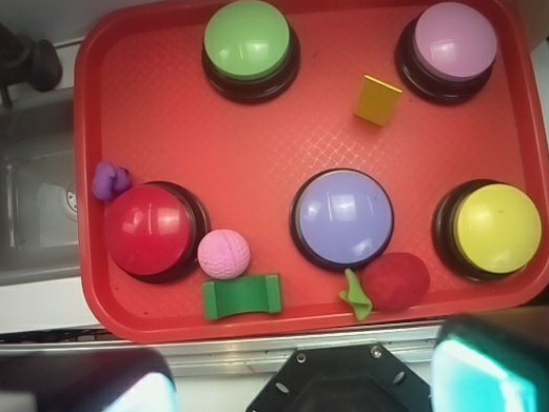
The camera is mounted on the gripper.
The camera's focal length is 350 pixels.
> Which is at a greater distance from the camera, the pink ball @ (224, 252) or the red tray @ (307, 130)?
I think the red tray.
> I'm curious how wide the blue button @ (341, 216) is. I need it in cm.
The blue button @ (341, 216): about 7.7 centimeters.
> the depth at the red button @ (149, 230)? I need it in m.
Approximately 0.257 meters.
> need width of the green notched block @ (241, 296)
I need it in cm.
Around 2.9 centimeters, I'd say.
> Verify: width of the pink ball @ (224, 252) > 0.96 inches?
yes
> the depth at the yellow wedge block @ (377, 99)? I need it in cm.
It's 26.6 centimeters away.
